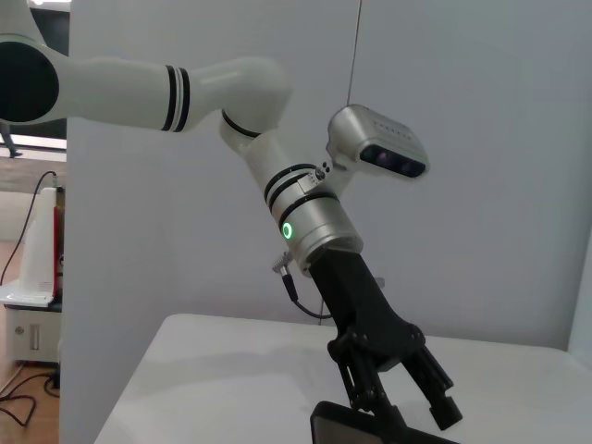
depth to the point at (420, 269) (cm) ... 84.4
camera distance the point at (476, 265) minus the point at (231, 103) (cm) ... 31.3
depth at the point at (349, 71) (cm) ... 77.5
farther one between the point at (13, 362) and the point at (213, 321) ... point at (13, 362)
depth reading for the point at (114, 299) (cm) ... 84.8
